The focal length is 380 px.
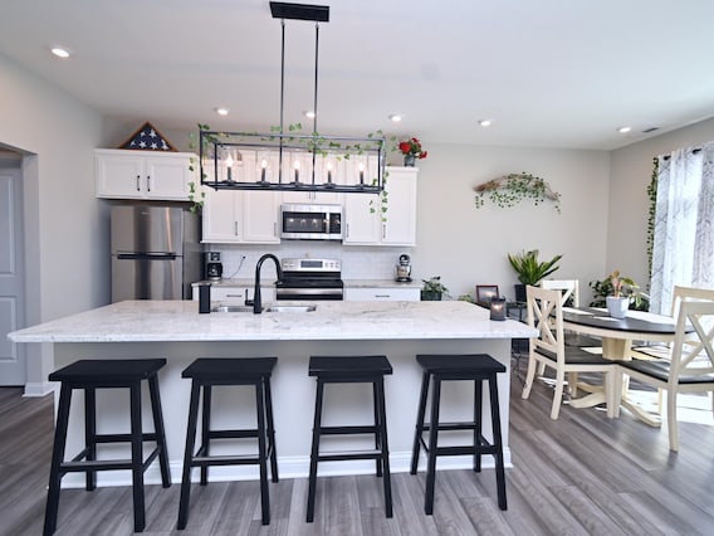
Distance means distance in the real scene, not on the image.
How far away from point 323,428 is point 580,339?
2909 mm

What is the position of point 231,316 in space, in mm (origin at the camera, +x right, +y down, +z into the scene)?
(-763, 296, 2332)

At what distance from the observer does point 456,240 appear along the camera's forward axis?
508 centimetres

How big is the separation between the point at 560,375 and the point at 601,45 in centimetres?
241

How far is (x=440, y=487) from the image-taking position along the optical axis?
217cm

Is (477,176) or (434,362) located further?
(477,176)

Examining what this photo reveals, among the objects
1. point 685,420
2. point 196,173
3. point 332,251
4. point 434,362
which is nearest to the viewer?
point 434,362

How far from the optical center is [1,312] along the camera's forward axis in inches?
137

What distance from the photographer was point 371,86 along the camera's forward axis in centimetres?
326

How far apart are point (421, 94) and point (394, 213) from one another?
1479mm

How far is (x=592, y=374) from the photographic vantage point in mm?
4134

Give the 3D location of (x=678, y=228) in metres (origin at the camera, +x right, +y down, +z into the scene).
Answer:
(3.45, -0.43, 4.05)

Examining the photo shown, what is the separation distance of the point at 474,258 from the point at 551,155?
1.75 meters

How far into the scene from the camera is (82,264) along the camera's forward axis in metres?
3.89

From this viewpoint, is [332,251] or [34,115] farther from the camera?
[332,251]

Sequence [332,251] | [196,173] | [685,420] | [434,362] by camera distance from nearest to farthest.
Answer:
[434,362], [685,420], [196,173], [332,251]

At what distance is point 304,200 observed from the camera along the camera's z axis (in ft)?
14.9

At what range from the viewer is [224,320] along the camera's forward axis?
2.20 m

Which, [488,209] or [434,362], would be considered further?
[488,209]

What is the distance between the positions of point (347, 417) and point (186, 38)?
2.68 meters

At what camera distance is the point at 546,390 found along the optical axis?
3.65 meters

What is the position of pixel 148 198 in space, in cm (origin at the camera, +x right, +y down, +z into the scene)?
(-228, -77, 420)

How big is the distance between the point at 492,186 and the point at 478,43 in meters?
2.64
